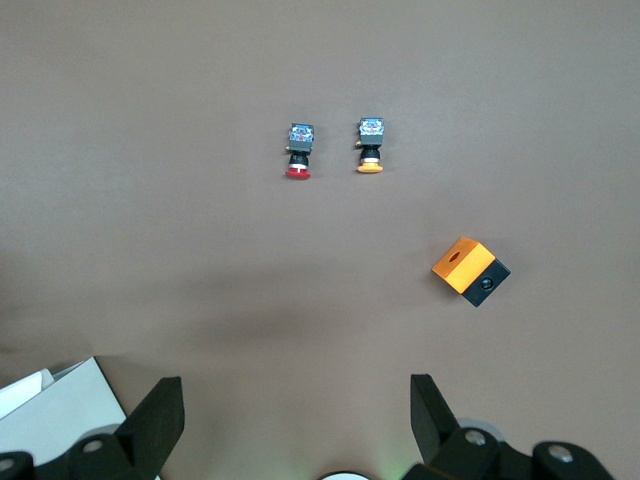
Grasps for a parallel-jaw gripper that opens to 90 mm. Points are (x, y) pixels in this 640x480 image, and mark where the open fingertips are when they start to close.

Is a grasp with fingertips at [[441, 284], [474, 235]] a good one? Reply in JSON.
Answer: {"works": true}

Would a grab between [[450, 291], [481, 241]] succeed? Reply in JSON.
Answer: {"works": true}

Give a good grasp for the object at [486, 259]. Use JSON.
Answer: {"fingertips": [[450, 292], [499, 257]]}

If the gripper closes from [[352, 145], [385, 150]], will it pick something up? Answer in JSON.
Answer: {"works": true}

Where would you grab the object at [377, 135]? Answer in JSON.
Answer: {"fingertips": [[353, 145], [386, 146]]}

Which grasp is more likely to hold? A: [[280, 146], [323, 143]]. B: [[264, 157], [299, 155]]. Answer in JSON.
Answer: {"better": "A", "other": "finger_hits_object"}

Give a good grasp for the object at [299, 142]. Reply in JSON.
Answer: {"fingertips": [[283, 150], [318, 153]]}

